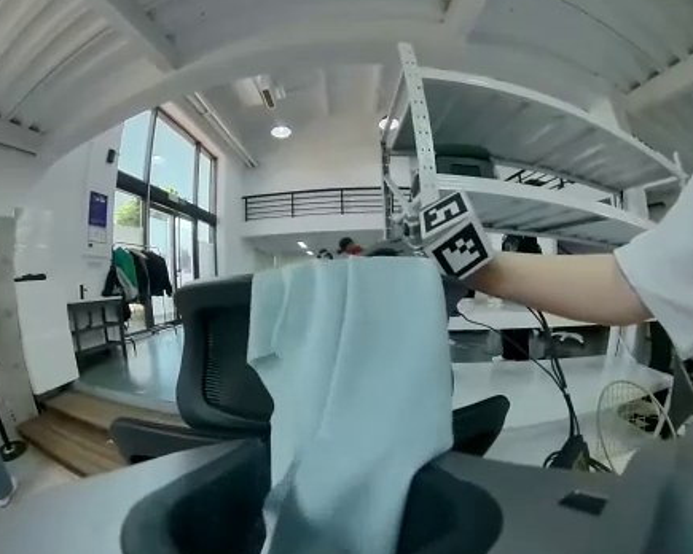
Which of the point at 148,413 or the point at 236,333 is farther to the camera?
the point at 148,413

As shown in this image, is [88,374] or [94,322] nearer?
[88,374]

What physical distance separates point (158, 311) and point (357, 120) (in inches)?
268.32

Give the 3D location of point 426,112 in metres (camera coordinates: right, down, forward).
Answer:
(0.262, -0.525, 0.706)

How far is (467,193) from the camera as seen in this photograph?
2.457 ft

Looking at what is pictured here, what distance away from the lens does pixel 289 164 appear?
6.507m

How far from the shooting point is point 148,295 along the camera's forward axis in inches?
109.98

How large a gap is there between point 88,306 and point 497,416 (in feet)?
11.582

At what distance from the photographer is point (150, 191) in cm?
334.0

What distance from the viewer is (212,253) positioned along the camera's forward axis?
554.5 centimetres

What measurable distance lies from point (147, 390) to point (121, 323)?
55.97 inches

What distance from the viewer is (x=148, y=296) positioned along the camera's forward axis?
2.838 m

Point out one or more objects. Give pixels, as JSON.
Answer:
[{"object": "clothing", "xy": [348, 440]}]

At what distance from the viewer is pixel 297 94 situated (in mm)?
4971

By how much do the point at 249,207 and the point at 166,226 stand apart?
3.006 meters

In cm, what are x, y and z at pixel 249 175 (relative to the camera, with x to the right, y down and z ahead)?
(-274.6, -305.7, 656.8)

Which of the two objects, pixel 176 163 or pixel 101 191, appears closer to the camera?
pixel 101 191

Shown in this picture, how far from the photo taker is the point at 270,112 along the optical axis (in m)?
5.385
